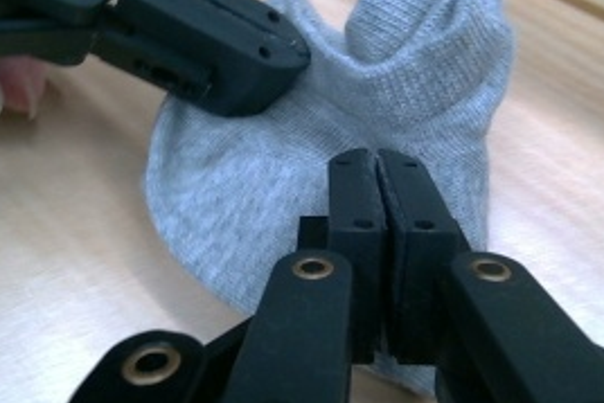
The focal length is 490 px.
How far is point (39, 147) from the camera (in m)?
0.13
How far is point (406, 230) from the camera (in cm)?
6.9
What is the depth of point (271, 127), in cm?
10.4
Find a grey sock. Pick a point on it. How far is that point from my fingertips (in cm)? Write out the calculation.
Where the fingertips would meet: at (369, 203), depth ≈ 11.2 cm
Grey sock: at (402, 84), depth ≈ 8.8 cm
Forward = object depth - fingertip depth = 8.8 - 11.2 = -2.4 cm
Right of the fingertips ≈ 0.4 cm
Down from the fingertips ≈ -2.3 cm
Distance = √(forward² + right² + down²) = √((-2.4)² + 0.4² + (-2.3)²) = 3.3 cm
